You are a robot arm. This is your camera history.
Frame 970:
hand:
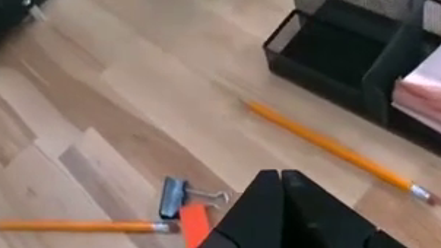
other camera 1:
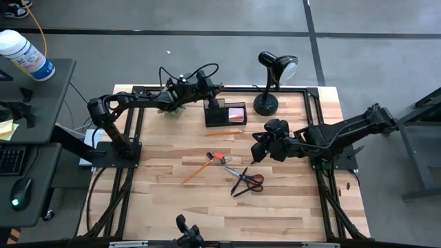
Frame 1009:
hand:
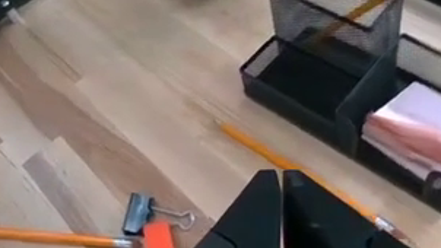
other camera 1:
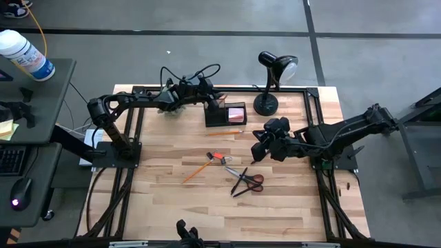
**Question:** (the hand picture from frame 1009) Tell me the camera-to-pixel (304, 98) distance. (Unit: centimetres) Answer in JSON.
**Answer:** {"estimate_cm": 42.4}

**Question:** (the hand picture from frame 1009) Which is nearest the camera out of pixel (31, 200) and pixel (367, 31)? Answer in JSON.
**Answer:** {"estimate": "pixel (367, 31)"}

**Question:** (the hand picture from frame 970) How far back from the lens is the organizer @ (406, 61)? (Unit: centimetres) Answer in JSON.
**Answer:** {"estimate_cm": 39.3}

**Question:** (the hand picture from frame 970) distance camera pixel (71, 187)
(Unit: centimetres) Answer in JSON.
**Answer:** {"estimate_cm": 44.3}

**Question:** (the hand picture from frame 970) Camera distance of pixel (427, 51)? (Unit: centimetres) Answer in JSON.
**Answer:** {"estimate_cm": 40.2}

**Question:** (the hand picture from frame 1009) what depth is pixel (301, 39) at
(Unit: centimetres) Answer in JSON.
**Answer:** {"estimate_cm": 41.8}

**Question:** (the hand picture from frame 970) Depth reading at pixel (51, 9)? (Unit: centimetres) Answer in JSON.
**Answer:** {"estimate_cm": 59.5}

